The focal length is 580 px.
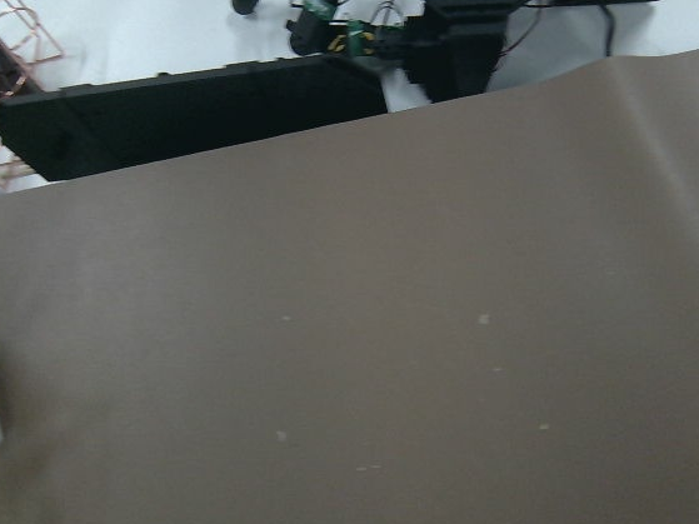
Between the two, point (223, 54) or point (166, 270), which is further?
point (223, 54)

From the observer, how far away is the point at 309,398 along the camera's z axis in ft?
1.333

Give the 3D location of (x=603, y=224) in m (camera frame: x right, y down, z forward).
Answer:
(0.184, -0.027, 0.416)

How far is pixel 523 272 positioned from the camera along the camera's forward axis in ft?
1.354

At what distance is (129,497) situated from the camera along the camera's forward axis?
40.3cm

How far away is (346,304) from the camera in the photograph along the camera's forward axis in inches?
16.98

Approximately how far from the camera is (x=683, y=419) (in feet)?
1.142

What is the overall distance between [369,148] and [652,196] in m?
0.222

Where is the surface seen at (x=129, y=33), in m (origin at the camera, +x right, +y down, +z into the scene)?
(-0.284, -0.296, 0.760)

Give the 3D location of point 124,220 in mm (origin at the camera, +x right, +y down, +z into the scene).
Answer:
(-195, -36, 512)

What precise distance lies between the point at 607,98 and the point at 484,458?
11.89 inches

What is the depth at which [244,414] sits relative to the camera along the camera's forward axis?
41.1cm

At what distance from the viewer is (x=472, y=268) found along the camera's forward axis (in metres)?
0.422

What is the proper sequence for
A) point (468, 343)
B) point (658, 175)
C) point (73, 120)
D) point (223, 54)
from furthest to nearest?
point (223, 54)
point (73, 120)
point (658, 175)
point (468, 343)

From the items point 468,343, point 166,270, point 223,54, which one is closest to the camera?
point 468,343

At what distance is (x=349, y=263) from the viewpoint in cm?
44.6

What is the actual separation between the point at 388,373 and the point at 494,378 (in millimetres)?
72

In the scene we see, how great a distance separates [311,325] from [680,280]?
25.7 cm

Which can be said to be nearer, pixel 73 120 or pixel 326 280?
pixel 326 280

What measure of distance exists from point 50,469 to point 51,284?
6.07 inches

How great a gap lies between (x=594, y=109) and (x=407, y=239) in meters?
0.187

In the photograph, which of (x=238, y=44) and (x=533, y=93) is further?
(x=238, y=44)

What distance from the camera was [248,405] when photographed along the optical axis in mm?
413
